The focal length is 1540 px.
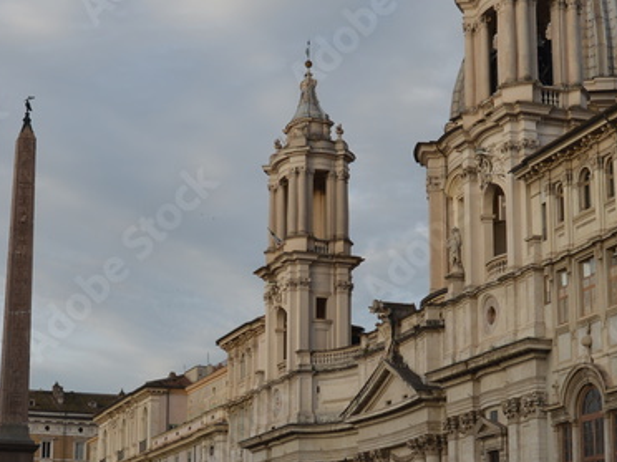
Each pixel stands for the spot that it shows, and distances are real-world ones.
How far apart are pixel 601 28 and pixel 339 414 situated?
74.5ft

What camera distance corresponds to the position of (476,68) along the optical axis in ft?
194

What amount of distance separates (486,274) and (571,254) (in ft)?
23.6

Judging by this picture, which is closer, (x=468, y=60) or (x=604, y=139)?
(x=604, y=139)

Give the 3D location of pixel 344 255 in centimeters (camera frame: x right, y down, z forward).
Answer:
(180, 127, 7811)

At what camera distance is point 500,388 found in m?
54.1

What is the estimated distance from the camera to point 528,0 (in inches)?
2257

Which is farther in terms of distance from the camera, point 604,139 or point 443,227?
point 443,227

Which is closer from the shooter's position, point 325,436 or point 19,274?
point 19,274

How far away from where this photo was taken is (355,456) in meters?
69.3

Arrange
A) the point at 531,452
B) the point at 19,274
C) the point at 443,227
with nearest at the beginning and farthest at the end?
the point at 19,274, the point at 531,452, the point at 443,227

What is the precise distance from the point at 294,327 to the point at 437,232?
16.0 meters

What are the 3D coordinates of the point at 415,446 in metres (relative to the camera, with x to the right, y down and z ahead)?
(4.25, 8.57, 61.08)

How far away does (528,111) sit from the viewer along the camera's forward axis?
55288 mm

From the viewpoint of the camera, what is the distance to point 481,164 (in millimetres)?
57503

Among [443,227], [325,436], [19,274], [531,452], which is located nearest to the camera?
[19,274]

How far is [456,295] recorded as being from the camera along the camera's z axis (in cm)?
5823

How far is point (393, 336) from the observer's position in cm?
6646

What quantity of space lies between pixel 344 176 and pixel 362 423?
16844 millimetres

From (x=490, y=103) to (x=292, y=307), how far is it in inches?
881

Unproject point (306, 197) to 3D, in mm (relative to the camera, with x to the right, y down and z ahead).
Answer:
(-132, -1689, 78692)

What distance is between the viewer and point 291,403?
7560 cm

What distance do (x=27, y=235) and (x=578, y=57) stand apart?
23283mm
